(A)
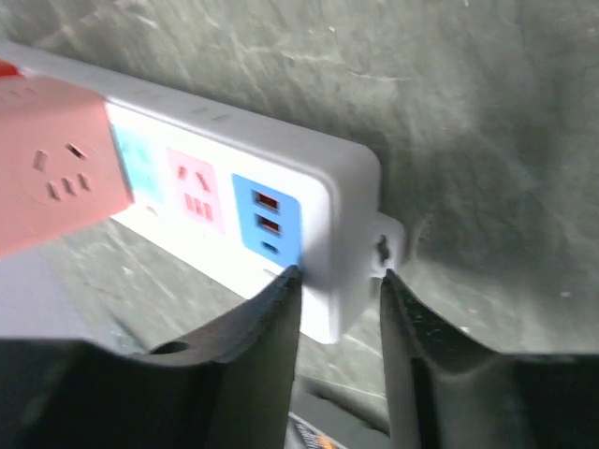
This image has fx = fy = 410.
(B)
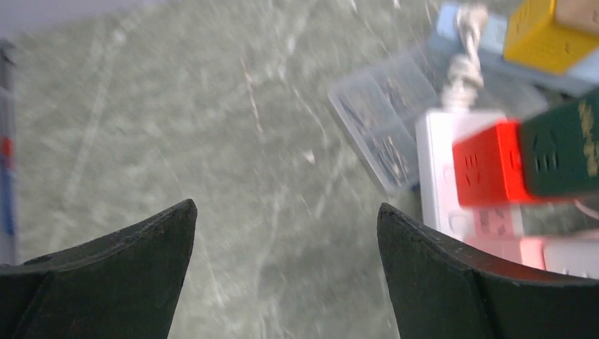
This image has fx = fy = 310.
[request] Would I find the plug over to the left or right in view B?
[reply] Right
